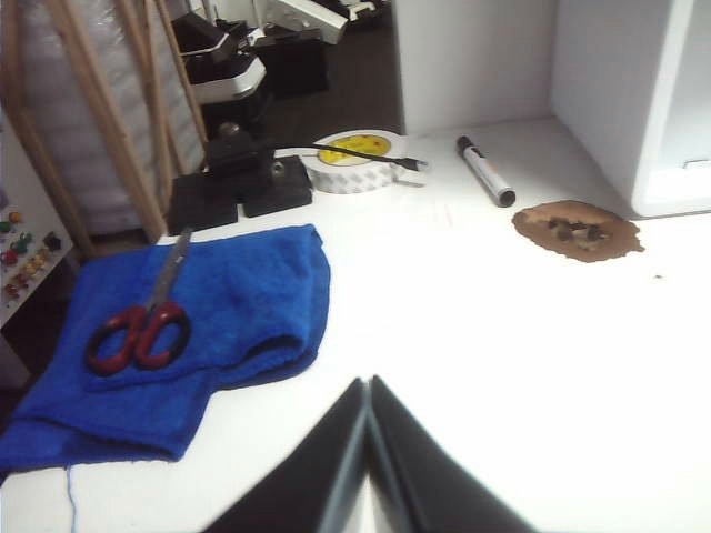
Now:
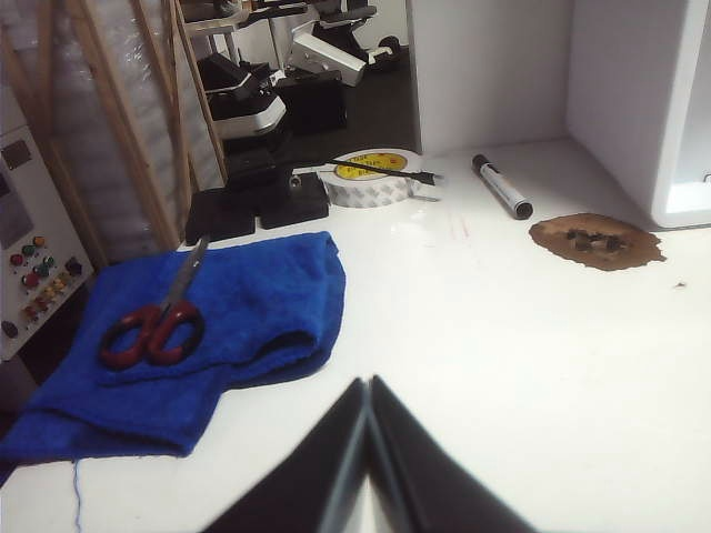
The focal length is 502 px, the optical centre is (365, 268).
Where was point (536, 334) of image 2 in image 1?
[518, 330]
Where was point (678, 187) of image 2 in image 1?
[658, 173]
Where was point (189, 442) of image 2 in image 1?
[180, 447]
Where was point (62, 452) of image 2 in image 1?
[54, 460]
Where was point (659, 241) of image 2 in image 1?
[638, 230]
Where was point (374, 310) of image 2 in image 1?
[360, 305]
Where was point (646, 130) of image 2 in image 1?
[628, 118]
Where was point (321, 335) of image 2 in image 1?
[308, 337]
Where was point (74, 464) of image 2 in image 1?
[67, 472]
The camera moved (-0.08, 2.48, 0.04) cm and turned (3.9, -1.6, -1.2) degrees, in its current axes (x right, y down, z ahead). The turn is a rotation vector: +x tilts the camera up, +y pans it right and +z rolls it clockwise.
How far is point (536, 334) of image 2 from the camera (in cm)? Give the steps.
In image 1: (518, 330)
Lens distortion: small
Without the rotation = (518, 330) rotated by (-3.9, 1.6, 1.2) degrees = (534, 369)
Shift in y = 369 − 334 = 35 px
Pixels from centre = 369 − 268 = 101 px
Depth = (focal length × move down − pixels from centre × move ahead) / shift = (502 × 2.48 − 101 × 0.04) / 35 = (1244.96 − 4.04) / 35 = 1240.92 / 35 = 35.5 cm
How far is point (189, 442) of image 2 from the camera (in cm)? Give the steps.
In image 1: (180, 447)
Lens distortion: small
Without the rotation = (180, 447) rotated by (-3.9, 1.6, 1.2) degrees = (187, 481)
Shift in y = 481 − 442 = 39 px
Pixels from centre = 481 − 268 = 213 px
Depth = (focal length × move down − pixels from centre × move ahead) / shift = (502 × 2.48 − 213 × 0.04) / 39 = (1244.96 − 8.52) / 39 = 1236.44 / 39 = 31.7 cm
